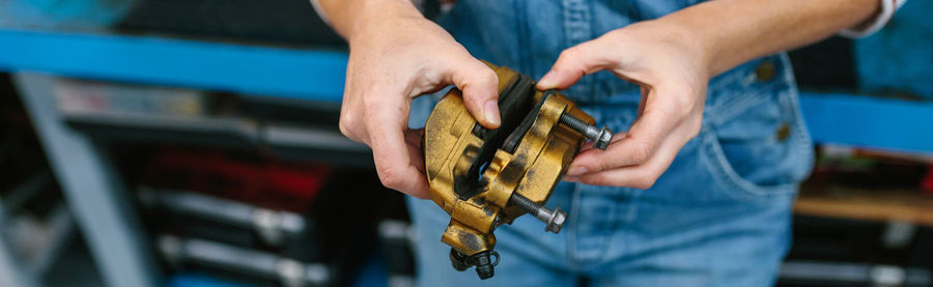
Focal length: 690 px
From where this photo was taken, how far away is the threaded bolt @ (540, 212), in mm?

385 mm.

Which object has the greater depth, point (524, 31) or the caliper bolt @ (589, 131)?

Point (524, 31).

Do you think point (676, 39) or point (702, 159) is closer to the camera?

Point (676, 39).

